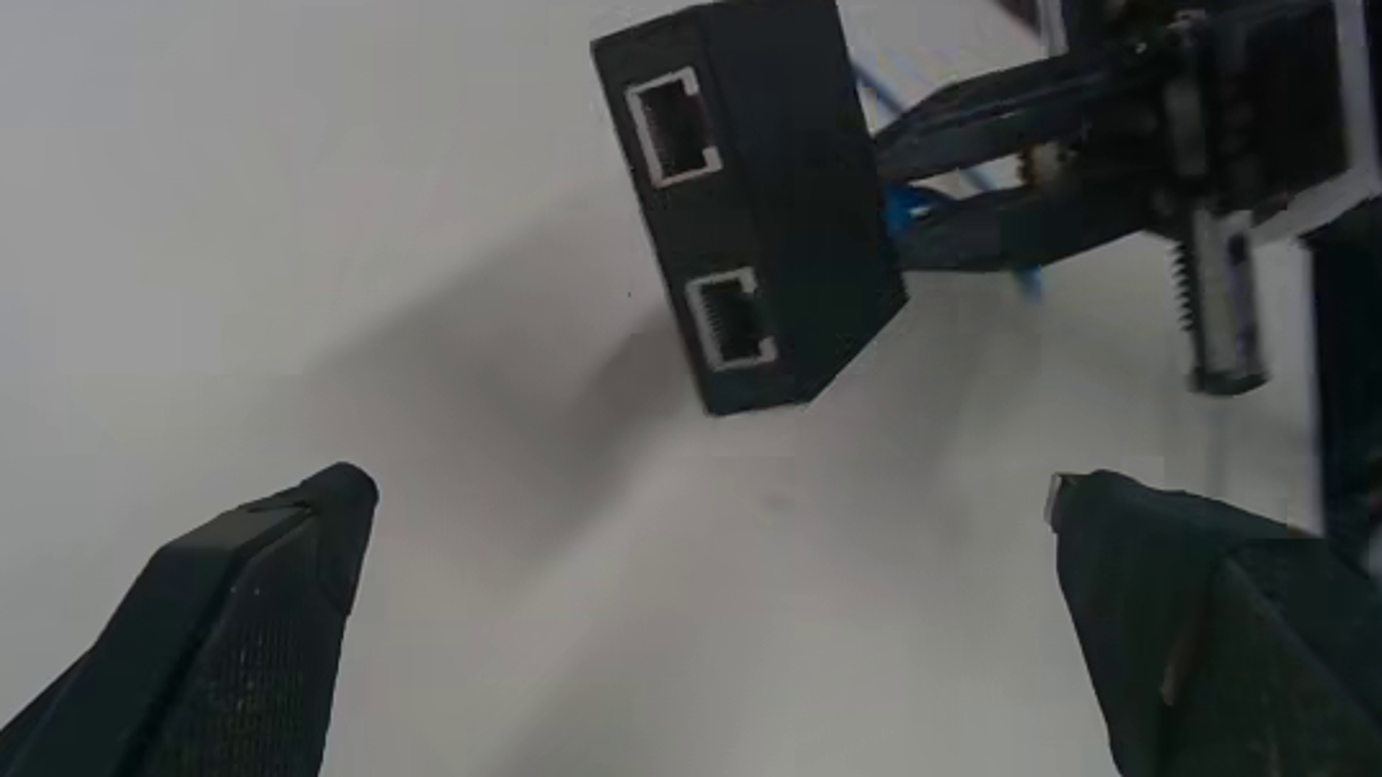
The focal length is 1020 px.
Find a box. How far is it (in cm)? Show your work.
Pixel: (757, 185)
Endpoints: (707, 2), (811, 399)
Size in pixels = sqrt((811 - 707)**2 + (399 - 2)**2) = 410 px
Physical size ~ 5.8 cm
Depth = focal length * physical size / size in pixels = 1020 * 5.8 / 410 = 14.4 cm
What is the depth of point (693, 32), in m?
0.135
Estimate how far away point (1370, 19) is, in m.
0.182
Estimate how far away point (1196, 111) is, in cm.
18.5
